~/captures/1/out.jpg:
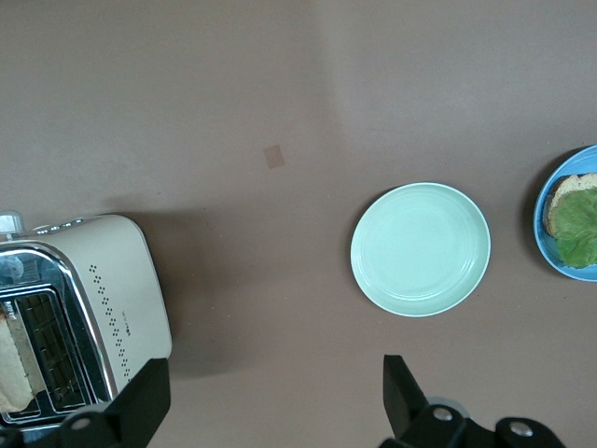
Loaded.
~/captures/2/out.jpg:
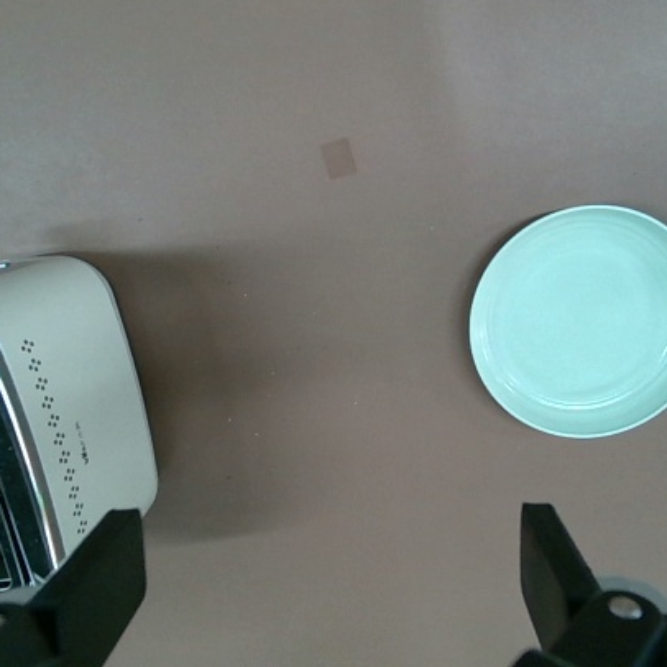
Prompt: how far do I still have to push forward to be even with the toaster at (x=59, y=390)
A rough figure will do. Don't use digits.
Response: Twenty-seven centimetres.

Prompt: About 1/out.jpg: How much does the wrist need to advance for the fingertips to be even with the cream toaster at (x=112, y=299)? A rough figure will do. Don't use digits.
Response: Twenty-five centimetres.

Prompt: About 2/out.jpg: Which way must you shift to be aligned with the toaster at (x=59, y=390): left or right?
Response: Left.

